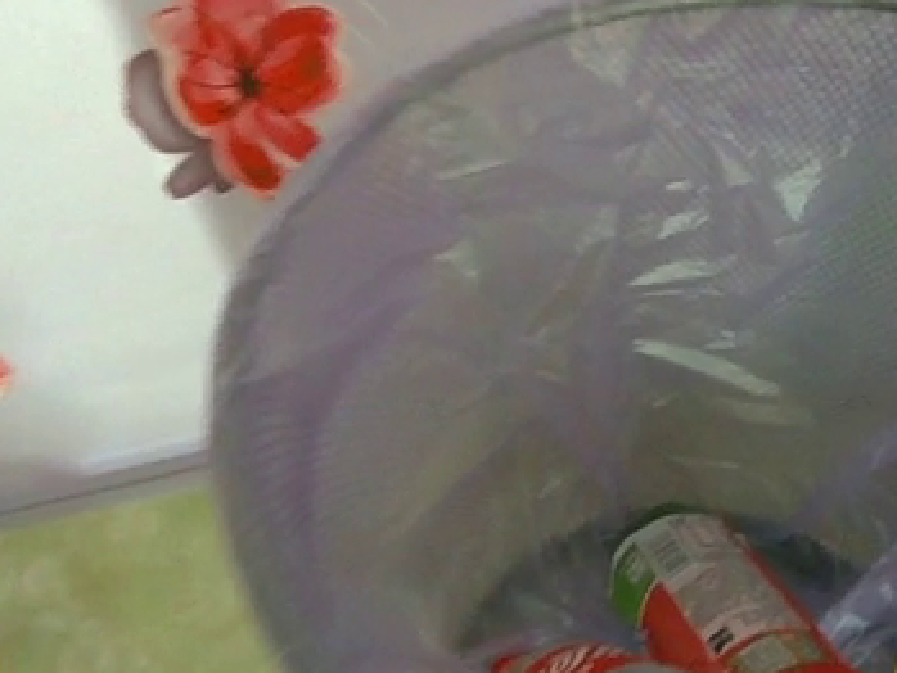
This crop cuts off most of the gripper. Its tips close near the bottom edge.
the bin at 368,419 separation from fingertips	187 mm
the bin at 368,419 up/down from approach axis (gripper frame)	down 83 mm
